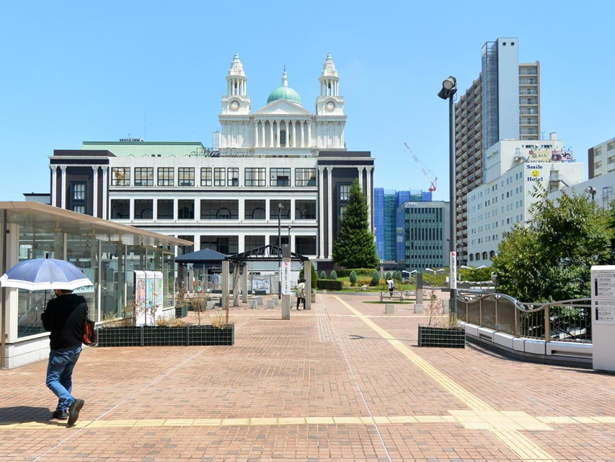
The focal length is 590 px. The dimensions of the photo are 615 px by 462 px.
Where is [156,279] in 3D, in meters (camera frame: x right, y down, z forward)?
(-4.44, 1.41, 17.49)

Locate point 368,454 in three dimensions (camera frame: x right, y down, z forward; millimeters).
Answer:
(603, 2196, 5808)

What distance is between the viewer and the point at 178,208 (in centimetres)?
7731

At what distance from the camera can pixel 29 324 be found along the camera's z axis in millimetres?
11986

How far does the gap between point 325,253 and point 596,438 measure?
7012cm

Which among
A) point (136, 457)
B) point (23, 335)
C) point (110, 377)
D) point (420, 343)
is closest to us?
point (136, 457)

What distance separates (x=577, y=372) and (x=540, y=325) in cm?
164

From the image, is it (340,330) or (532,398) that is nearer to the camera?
(532,398)

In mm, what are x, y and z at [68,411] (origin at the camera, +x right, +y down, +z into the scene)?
(-2812, 2129, 7005)

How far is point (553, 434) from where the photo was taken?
6497 millimetres

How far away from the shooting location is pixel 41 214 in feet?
36.5

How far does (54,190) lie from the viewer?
7640 centimetres

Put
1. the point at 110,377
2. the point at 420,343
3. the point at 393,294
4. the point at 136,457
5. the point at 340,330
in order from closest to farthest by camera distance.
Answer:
1. the point at 136,457
2. the point at 110,377
3. the point at 420,343
4. the point at 340,330
5. the point at 393,294

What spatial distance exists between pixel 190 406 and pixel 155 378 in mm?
2316

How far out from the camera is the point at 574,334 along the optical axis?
12321 millimetres

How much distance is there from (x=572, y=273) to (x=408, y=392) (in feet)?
28.6

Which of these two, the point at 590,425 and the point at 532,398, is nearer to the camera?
the point at 590,425

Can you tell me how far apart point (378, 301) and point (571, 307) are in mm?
27924

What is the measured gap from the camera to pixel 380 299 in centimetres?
4096

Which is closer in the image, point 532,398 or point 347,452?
point 347,452

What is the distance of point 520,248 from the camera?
1702 centimetres

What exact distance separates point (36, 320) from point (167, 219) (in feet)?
217

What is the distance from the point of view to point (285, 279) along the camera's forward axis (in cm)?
2398
